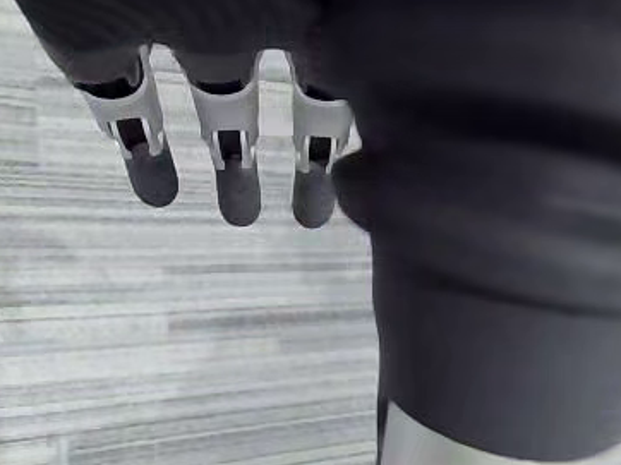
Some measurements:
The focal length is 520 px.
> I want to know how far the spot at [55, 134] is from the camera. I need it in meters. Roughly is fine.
About 0.63 meters
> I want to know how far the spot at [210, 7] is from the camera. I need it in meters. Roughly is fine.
About 0.07 meters
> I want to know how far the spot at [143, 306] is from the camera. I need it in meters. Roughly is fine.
About 0.59 meters
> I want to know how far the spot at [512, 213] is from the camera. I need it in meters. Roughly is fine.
About 0.05 meters
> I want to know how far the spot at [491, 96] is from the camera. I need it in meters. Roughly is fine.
About 0.05 meters
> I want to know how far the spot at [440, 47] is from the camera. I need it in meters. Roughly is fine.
About 0.05 meters
